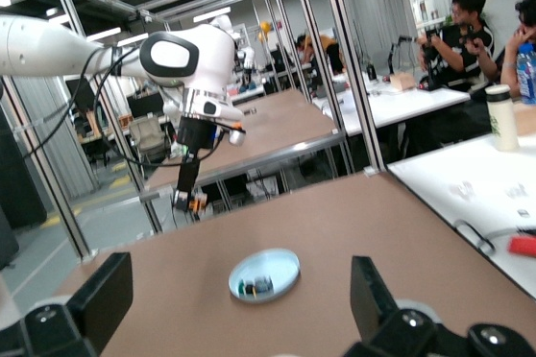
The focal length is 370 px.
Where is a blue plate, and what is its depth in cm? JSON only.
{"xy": [282, 262], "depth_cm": 96.1}
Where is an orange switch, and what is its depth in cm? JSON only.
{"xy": [192, 203], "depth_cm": 83.2}
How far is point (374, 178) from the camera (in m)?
1.333
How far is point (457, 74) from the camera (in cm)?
254.2
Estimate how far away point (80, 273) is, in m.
1.299
